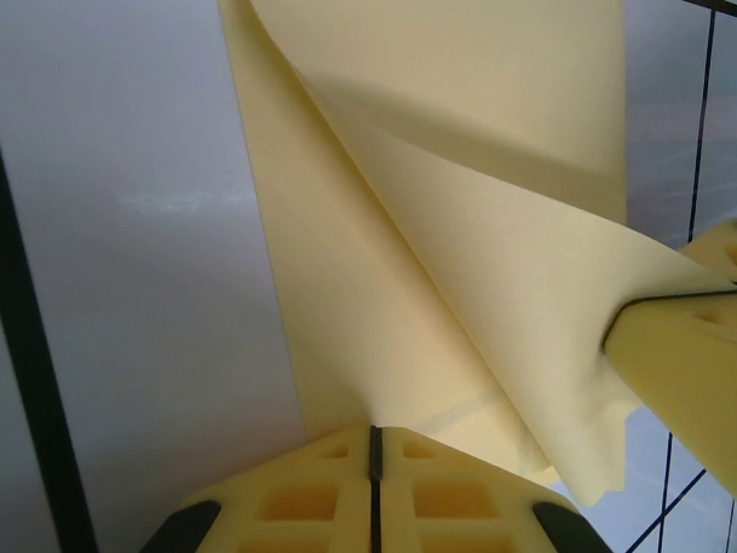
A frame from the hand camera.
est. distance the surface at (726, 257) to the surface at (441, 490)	3.1 inches.
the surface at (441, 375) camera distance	4.1 inches.
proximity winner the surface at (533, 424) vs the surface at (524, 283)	The surface at (524, 283).
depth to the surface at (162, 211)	2.6 inches.
